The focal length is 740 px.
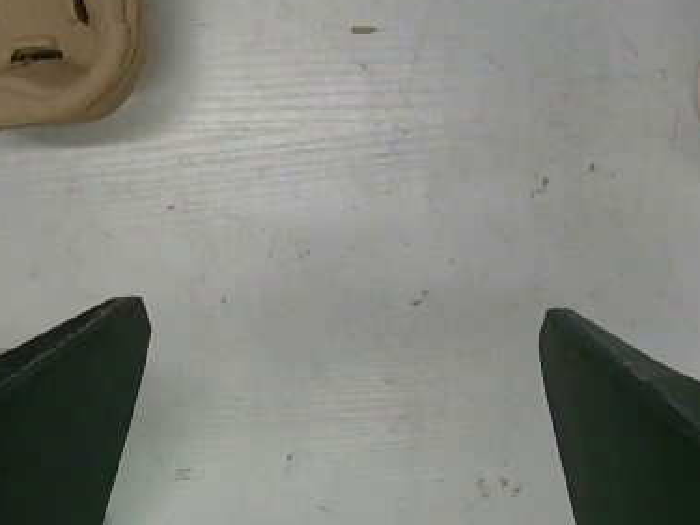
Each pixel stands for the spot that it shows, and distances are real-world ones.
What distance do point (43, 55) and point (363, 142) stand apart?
146 millimetres

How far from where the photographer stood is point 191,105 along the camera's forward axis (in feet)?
1.128

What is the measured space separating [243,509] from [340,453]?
0.055 meters

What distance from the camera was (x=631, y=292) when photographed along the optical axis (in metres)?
0.357

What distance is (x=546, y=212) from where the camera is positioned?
35.2 centimetres

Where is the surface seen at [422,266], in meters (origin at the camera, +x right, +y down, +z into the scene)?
(0.035, 0.002, 0.354)

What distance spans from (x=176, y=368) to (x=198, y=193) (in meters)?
0.085

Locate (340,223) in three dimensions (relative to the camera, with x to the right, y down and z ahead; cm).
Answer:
(-0.4, -1.9, 35.1)

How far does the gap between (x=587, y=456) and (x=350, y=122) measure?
25.1 centimetres

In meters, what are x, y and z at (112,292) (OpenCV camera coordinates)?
(-0.113, 0.014, 0.352)

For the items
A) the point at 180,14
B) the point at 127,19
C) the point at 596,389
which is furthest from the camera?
the point at 180,14

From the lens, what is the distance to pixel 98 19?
10.83 inches

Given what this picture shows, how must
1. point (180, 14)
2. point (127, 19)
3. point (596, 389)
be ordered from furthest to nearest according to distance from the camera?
1. point (180, 14)
2. point (127, 19)
3. point (596, 389)

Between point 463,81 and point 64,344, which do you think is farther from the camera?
point 463,81

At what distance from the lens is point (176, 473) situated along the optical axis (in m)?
0.363

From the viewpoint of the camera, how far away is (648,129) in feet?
1.143

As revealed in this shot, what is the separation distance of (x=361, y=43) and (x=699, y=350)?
0.734 ft

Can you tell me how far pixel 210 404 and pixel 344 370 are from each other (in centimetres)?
6.7

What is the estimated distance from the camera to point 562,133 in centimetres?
34.8

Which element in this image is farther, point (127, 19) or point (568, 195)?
point (568, 195)

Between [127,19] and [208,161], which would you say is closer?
[127,19]

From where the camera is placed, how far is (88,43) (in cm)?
30.5

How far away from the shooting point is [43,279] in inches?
13.81
